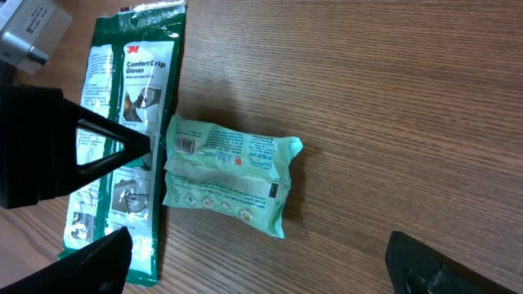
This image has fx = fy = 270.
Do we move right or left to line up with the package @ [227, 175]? I'd say left.
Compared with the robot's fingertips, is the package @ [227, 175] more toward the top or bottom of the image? The package @ [227, 175] is nearer the top of the image than the robot's fingertips.
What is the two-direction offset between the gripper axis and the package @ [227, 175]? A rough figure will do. It's 3 cm left and 4 cm down in the gripper's frame.
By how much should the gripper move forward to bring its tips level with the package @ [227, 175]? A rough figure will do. 11 cm or so.
